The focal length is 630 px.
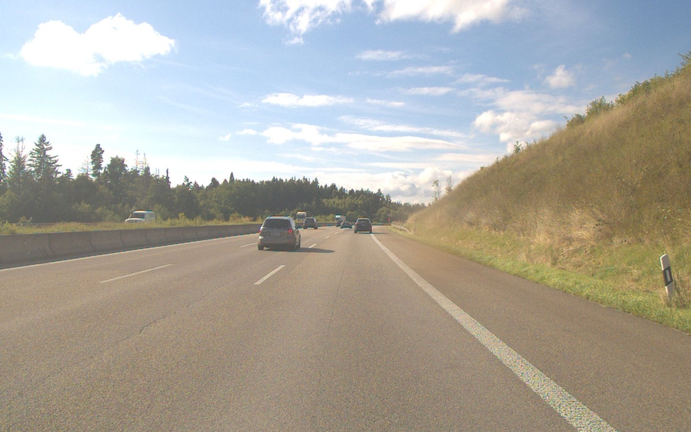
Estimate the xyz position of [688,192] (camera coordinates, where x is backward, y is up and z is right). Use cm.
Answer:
(-1863, 66, 1018)

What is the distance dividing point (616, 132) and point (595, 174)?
13.6 metres

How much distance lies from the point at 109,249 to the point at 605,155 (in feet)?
87.8

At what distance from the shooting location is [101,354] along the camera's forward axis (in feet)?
23.4

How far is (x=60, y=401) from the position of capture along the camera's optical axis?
210 inches

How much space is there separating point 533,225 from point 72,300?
73.6 ft

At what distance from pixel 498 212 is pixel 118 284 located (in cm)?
2615

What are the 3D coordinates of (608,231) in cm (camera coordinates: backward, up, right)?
(-2111, -51, 883)

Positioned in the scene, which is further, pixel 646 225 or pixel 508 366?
pixel 646 225

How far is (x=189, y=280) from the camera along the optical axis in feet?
50.1

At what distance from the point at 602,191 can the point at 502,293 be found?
11372mm

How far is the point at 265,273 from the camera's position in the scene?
1744 cm

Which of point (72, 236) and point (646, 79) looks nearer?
point (72, 236)

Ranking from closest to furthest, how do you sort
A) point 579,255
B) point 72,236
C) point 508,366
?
1. point 508,366
2. point 579,255
3. point 72,236

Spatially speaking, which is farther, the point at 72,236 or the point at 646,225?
the point at 72,236

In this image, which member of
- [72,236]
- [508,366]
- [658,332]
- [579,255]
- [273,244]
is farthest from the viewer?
[273,244]

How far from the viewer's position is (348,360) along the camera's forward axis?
6827 millimetres

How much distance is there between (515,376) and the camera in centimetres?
625

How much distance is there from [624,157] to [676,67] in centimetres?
2006

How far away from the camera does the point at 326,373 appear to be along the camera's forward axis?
6344 mm

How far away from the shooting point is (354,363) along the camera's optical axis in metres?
6.74

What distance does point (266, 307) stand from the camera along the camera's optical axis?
1092 centimetres

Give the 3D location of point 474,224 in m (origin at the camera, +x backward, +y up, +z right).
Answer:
(-44.60, -0.59, 9.07)
